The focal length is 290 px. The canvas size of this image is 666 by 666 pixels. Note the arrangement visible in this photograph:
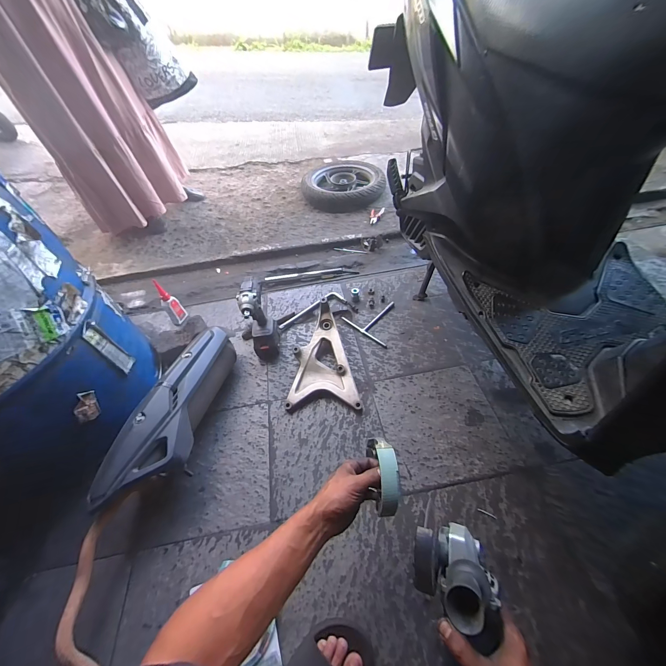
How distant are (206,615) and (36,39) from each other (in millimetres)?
1636

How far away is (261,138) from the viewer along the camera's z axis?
2245 millimetres

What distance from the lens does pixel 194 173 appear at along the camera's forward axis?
1933mm

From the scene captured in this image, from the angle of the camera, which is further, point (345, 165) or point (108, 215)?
point (345, 165)

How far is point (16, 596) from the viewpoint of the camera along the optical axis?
585 millimetres

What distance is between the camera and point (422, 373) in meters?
0.85

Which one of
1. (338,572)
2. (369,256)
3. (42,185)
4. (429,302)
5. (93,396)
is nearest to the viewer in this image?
(338,572)

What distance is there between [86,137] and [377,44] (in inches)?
45.01

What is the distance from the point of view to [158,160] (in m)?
1.29

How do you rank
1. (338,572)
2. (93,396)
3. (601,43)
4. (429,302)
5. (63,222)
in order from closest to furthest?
1. (601,43)
2. (338,572)
3. (93,396)
4. (429,302)
5. (63,222)

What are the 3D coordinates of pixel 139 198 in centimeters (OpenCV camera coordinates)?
(-88.8, -61.8, 131.0)

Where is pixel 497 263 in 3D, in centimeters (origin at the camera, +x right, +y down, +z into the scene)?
(35.2, -14.8, 61.0)

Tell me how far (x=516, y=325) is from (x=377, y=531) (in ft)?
1.70

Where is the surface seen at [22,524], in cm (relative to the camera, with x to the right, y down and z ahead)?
(-66.6, 41.1, 61.1)

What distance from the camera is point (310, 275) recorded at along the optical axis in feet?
3.99

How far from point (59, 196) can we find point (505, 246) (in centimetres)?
245.8

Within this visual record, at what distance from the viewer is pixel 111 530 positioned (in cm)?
64.2

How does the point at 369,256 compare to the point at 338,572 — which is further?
the point at 369,256

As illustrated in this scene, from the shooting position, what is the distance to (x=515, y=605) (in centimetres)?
52.6

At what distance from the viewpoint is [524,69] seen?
0.45 meters

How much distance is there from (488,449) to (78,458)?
0.98 m

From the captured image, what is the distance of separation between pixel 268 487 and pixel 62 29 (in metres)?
1.58
